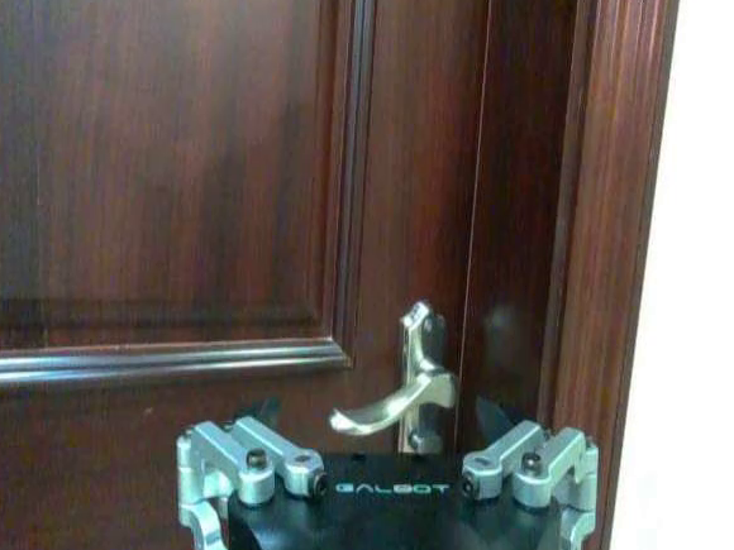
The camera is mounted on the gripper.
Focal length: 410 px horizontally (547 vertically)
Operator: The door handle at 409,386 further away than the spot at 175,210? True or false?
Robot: true
